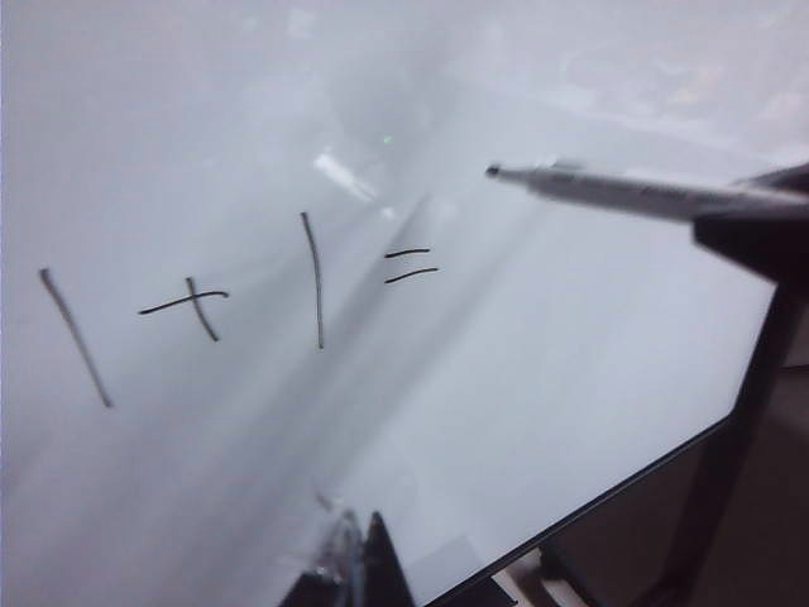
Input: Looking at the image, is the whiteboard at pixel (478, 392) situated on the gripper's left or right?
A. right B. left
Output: A
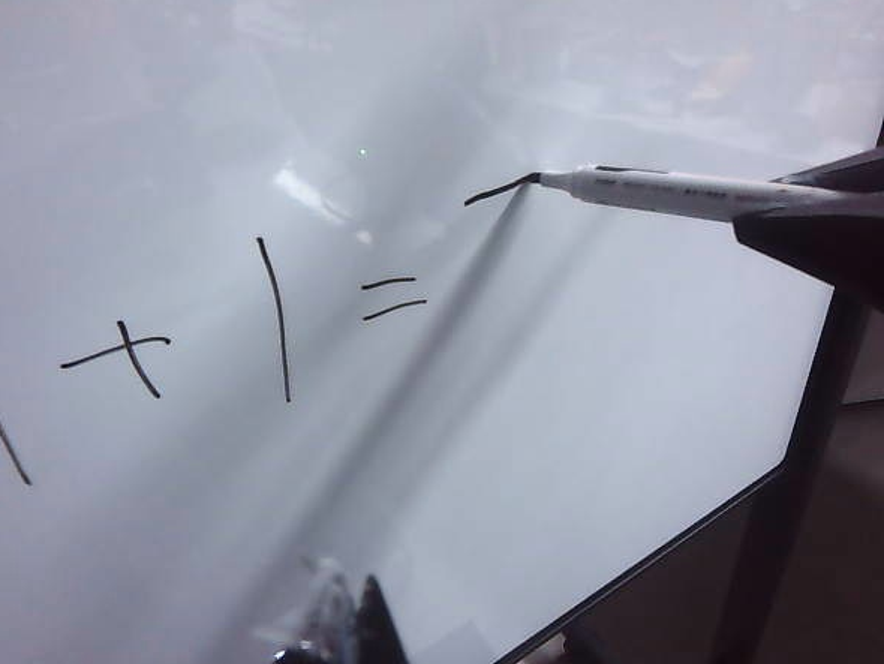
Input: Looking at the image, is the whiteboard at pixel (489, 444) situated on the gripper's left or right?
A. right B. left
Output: A
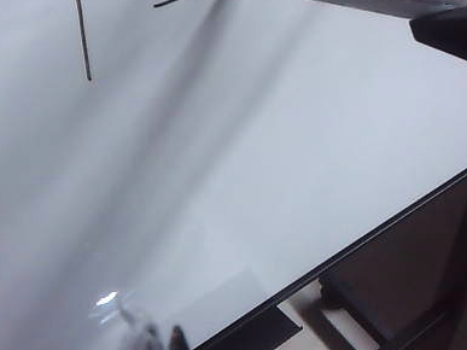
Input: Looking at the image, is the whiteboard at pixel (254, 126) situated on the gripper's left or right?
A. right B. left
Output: A
